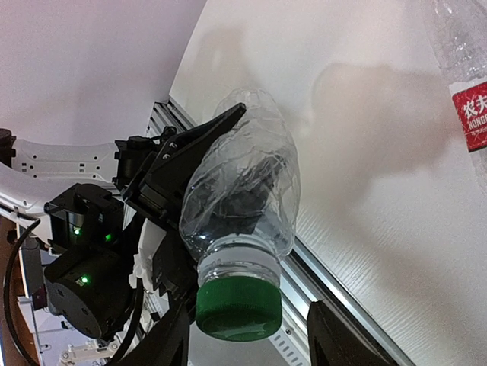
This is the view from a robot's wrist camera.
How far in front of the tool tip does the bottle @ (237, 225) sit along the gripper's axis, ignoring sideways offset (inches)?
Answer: 1.1in.
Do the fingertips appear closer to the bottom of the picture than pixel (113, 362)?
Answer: No.
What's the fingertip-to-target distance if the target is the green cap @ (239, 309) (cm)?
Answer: 2.3cm.
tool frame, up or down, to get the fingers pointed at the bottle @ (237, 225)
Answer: Up.
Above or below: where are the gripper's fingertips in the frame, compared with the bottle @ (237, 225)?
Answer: Below.
